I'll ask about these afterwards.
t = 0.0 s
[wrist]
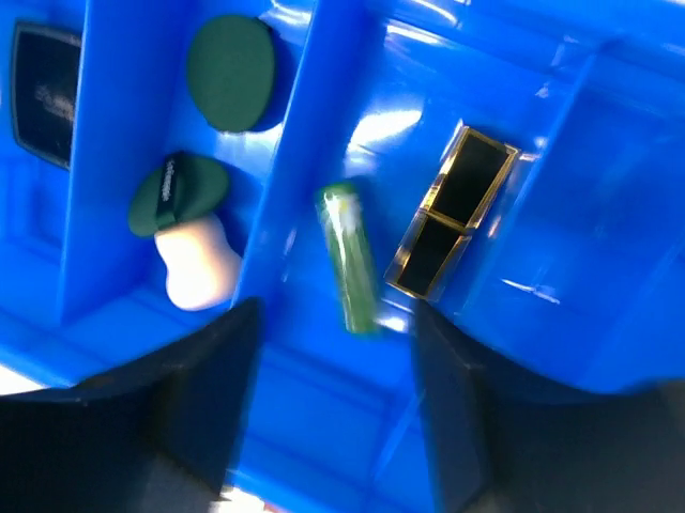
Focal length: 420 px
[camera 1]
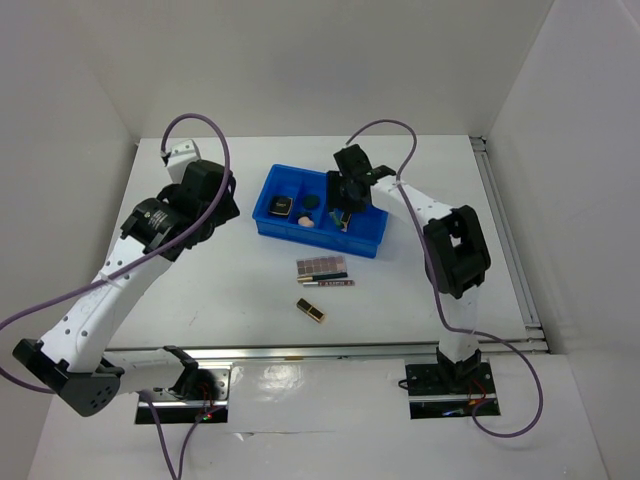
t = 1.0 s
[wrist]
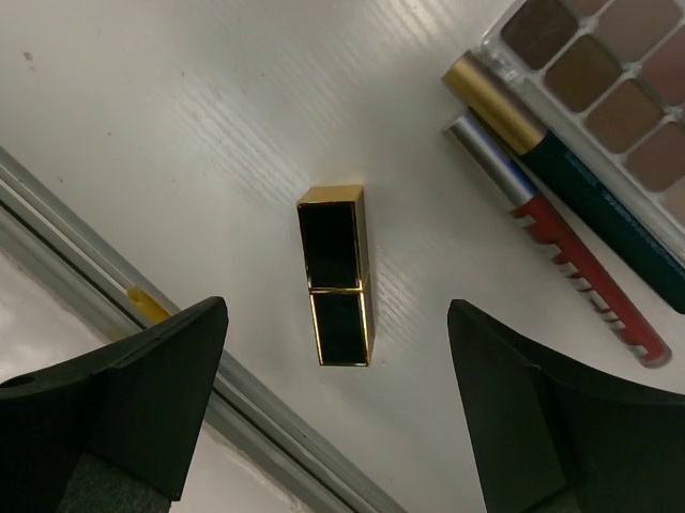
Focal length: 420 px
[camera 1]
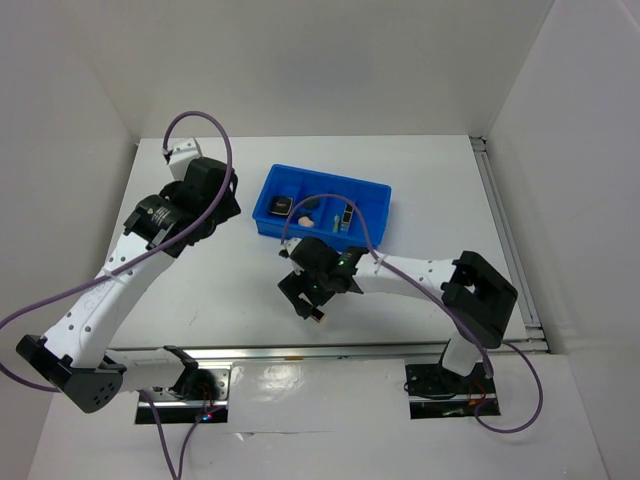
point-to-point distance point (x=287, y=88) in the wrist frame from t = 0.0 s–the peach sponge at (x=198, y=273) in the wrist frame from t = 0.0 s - 4 inches.
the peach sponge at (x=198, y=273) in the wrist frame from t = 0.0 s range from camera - 8 inches.
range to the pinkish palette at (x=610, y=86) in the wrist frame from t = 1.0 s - 5 inches.
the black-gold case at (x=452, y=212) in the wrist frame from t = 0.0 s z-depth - 7 inches.
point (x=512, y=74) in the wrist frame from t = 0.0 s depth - 7 inches.
